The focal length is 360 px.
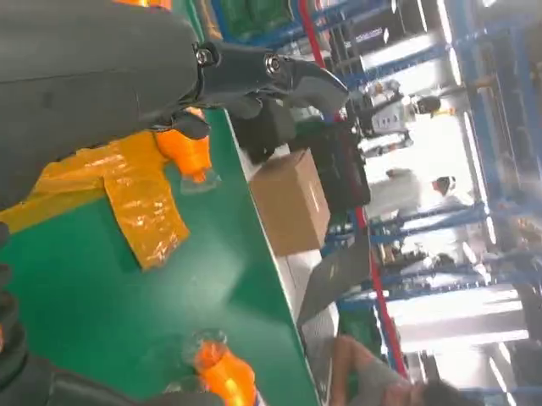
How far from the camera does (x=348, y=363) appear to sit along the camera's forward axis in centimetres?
104.2

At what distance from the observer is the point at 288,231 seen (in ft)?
2.772

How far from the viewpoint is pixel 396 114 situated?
2468 mm

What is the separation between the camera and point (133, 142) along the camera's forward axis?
1.586ft

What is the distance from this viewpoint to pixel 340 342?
3.603 ft

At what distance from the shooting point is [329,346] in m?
1.111

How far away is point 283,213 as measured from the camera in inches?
32.99
